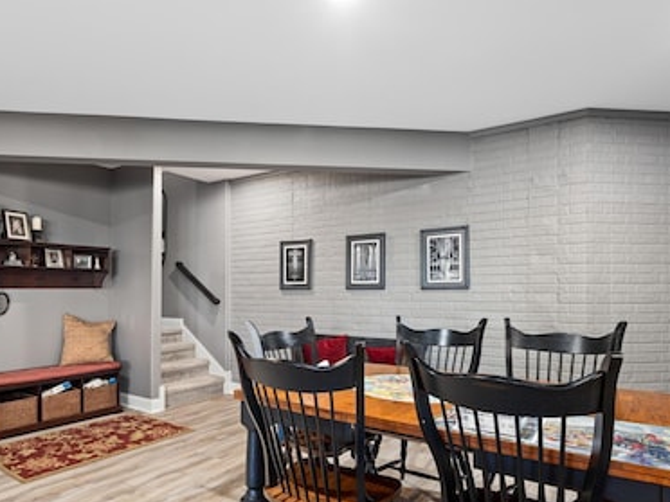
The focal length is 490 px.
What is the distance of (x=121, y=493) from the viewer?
266cm

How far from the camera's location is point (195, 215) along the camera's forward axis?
6091 mm

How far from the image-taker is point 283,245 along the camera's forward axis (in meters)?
5.52

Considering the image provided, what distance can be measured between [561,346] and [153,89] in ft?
9.55

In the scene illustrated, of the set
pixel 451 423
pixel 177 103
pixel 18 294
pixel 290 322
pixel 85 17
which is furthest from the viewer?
pixel 290 322

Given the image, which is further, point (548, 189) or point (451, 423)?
point (548, 189)

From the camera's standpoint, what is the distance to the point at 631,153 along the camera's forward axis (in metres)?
4.27

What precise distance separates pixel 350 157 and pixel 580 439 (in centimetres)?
304

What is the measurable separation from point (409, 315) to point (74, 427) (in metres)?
3.23

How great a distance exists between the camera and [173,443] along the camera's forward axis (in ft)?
11.9

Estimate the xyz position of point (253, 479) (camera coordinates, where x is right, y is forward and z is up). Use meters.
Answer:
(-0.39, 2.17, -1.08)

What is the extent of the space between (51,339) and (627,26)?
4.93 m

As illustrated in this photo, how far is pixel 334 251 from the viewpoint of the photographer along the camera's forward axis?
207 inches

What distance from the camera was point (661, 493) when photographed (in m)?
1.44

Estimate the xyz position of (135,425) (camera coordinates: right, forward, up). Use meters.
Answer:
(-1.79, 4.01, -1.57)

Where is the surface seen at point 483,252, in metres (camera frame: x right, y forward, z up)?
(1.23, 4.50, -0.04)

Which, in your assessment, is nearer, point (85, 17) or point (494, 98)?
point (85, 17)

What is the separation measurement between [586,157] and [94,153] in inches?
149

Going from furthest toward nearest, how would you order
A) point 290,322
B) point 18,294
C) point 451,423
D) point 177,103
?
point 290,322 → point 18,294 → point 177,103 → point 451,423

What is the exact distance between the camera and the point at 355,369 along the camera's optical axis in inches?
65.6

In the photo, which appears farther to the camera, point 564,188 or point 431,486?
point 564,188

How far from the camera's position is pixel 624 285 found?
418 cm

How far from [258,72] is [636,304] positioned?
3.34 metres
